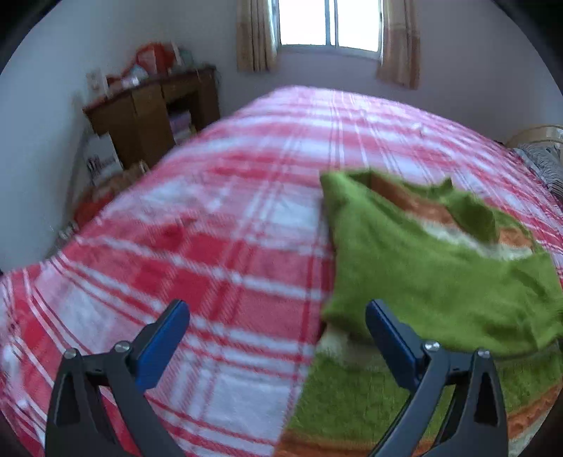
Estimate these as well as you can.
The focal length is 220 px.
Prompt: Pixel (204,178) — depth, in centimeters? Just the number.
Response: 25.0

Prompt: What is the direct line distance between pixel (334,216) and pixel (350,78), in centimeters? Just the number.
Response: 196.3

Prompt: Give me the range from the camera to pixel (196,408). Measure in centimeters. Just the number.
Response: 9.1

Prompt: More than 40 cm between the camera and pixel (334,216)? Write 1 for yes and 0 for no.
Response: 0

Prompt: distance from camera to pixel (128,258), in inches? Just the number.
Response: 6.5

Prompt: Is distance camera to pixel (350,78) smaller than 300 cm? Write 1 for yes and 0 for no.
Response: 1

